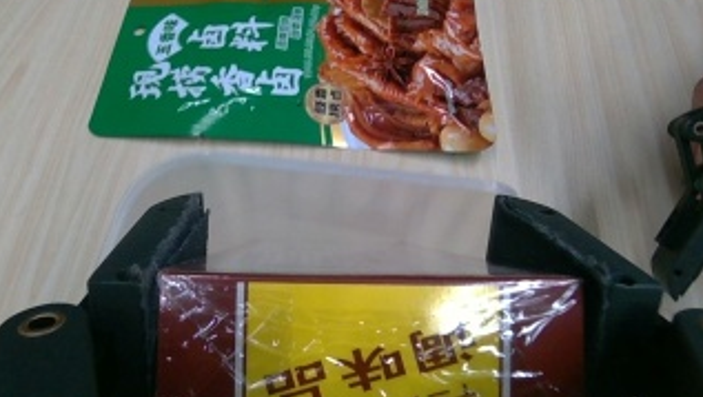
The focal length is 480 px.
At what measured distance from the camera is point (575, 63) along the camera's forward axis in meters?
0.315

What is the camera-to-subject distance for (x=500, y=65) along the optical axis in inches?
12.11

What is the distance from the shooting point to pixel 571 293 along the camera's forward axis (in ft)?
0.217

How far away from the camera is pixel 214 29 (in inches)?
11.52

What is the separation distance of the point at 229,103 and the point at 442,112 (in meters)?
0.120

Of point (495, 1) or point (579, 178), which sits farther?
point (495, 1)

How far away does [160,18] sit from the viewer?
29.8 centimetres

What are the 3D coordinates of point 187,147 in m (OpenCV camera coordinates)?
(-0.091, -0.028, 0.258)

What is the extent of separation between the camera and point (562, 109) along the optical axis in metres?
0.295

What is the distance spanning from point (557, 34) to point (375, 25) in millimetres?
121

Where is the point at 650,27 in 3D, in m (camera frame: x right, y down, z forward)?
(0.197, -0.113, 0.336)

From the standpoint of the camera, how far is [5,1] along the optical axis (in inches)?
11.78

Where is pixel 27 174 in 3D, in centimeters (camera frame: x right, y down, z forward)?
(-17.4, -1.3, 24.2)

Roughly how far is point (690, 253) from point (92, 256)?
25.8 cm

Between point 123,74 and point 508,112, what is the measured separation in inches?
9.03

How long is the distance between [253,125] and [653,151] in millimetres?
225

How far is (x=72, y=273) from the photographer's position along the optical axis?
21.9 cm

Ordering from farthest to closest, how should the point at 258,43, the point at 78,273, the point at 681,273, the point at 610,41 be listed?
the point at 610,41
the point at 258,43
the point at 78,273
the point at 681,273

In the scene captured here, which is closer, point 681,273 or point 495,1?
point 681,273

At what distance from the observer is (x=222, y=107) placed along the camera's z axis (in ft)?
0.868

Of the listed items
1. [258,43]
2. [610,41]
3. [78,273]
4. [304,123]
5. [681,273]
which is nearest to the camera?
[681,273]

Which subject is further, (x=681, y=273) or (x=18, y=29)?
(x=18, y=29)

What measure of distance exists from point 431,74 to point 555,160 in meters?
0.085
